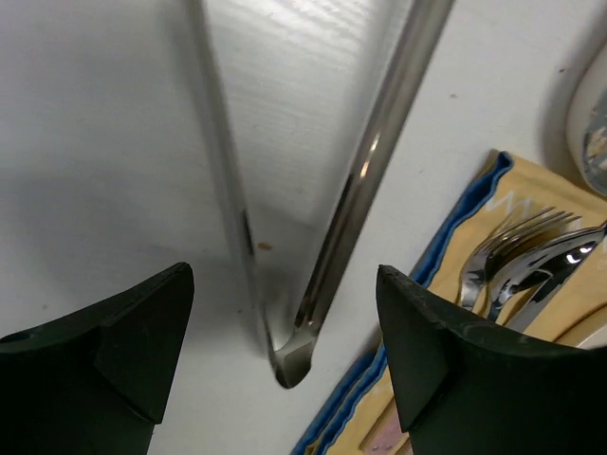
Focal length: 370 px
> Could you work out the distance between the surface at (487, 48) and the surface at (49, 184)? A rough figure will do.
7 inches
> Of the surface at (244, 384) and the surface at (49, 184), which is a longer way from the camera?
The surface at (244, 384)
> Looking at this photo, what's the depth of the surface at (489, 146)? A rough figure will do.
7 inches
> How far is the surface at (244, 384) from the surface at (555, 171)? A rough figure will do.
8 inches
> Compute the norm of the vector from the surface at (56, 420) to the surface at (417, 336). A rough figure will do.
3 inches
